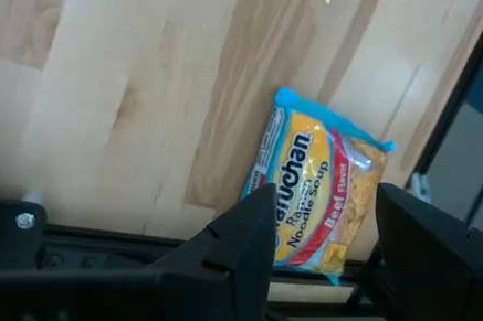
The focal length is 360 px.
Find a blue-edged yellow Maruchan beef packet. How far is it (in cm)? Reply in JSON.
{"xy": [319, 158], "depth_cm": 26.9}
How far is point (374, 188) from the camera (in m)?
0.306
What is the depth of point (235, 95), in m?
0.254
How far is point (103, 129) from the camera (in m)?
0.220
